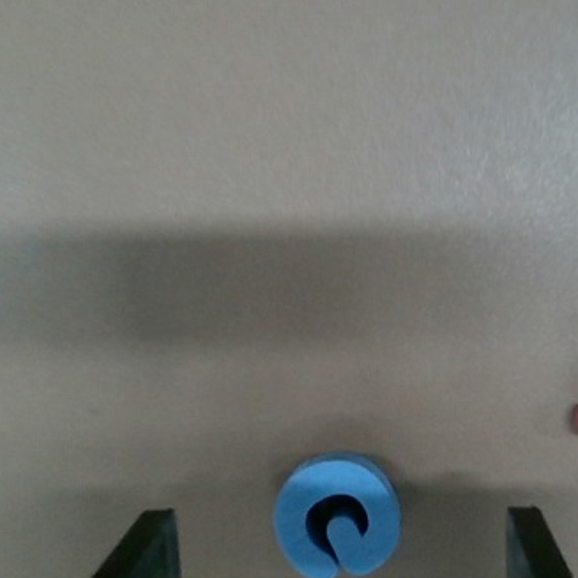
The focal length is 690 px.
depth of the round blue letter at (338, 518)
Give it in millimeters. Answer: 172mm
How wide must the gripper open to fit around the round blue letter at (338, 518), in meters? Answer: 0.032m
